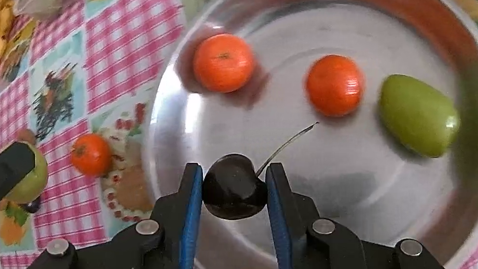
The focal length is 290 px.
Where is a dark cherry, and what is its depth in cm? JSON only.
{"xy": [233, 190], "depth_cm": 11.1}
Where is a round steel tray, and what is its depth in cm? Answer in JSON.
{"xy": [366, 10], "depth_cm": 18.8}
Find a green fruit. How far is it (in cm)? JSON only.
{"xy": [417, 114], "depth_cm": 13.3}
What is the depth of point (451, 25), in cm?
14.1
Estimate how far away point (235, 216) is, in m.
0.114
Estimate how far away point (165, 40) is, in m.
0.257
